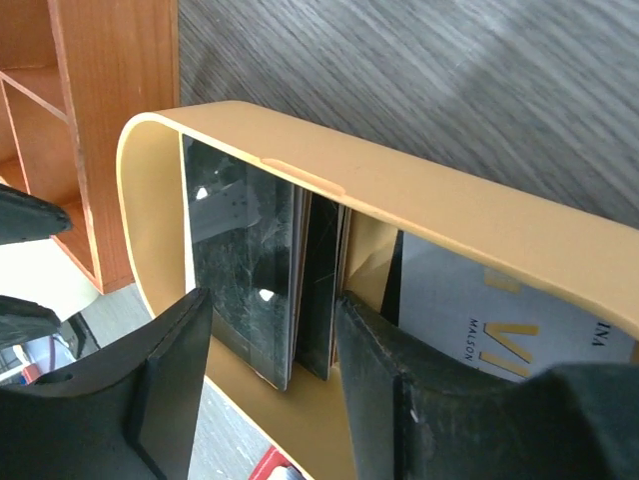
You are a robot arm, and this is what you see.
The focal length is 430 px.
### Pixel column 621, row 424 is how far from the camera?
3.3 centimeters

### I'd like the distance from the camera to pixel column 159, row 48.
17.3 centimeters

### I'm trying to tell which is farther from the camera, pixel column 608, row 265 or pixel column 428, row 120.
pixel column 428, row 120

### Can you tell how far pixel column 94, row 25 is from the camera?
15.2 centimeters

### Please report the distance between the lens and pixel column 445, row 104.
11.5 centimeters

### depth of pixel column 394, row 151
11.8 centimeters

